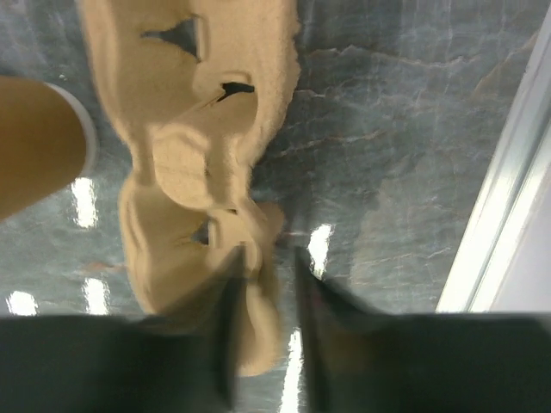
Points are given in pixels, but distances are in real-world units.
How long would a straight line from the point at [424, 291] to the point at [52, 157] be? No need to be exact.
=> 22 cm
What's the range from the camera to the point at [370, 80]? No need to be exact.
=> 16 cm
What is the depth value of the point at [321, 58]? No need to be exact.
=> 16 cm
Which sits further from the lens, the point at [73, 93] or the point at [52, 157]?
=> the point at [73, 93]
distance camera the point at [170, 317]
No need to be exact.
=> 7 cm
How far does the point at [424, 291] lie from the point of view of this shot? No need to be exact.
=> 20 cm
